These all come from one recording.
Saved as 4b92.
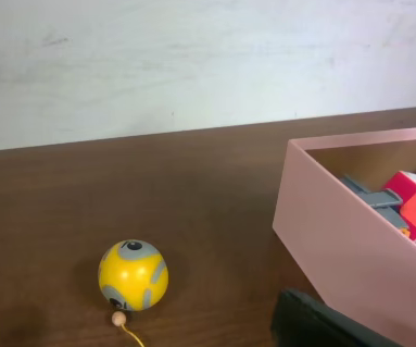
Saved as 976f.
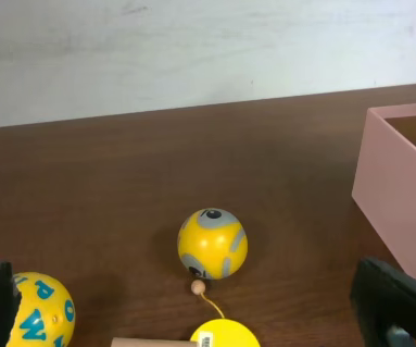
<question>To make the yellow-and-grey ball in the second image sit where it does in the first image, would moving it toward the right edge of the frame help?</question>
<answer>no</answer>
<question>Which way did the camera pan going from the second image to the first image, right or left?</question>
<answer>right</answer>
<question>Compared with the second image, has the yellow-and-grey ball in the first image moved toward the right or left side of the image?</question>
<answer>left</answer>
